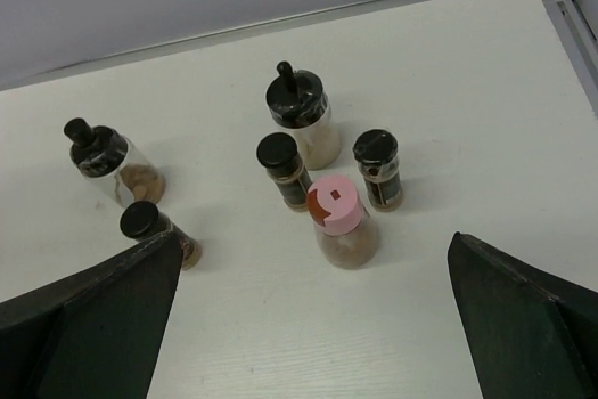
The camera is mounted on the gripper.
Input: What is the remaining forward travel for the fingers to reach the pink-capped jar located at x=342, y=220? Reply in plain English.
Output: In the gripper's forward direction, the gap from the tips to the pink-capped jar located at x=342, y=220 measures 146 mm.
Input: Is the pink-capped jar located at x=342, y=220 to the gripper's left or to its right? Reply in plain English.
Output: In this image, the pink-capped jar located at x=342, y=220 sits on the gripper's right.
